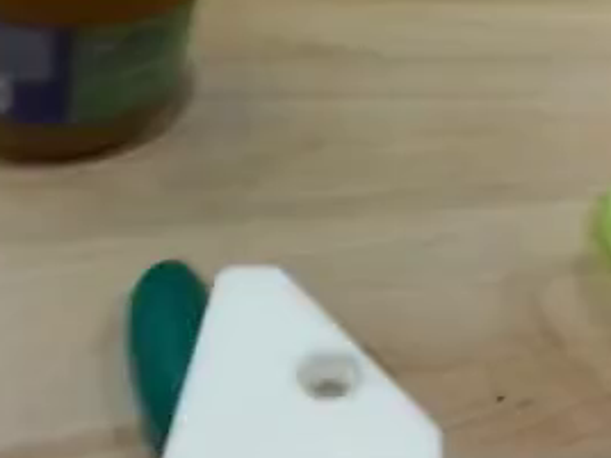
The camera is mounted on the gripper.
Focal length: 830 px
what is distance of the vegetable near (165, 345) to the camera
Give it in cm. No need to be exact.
That's 30 cm.
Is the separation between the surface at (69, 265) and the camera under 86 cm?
yes
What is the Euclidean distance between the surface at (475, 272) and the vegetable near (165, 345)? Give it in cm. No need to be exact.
My estimate is 16 cm.
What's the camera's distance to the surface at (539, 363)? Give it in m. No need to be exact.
It's 0.36 m away.
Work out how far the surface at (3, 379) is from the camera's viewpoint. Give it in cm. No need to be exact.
Somewhere near 32 cm.
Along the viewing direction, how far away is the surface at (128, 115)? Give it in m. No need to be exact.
About 0.40 m from the camera.
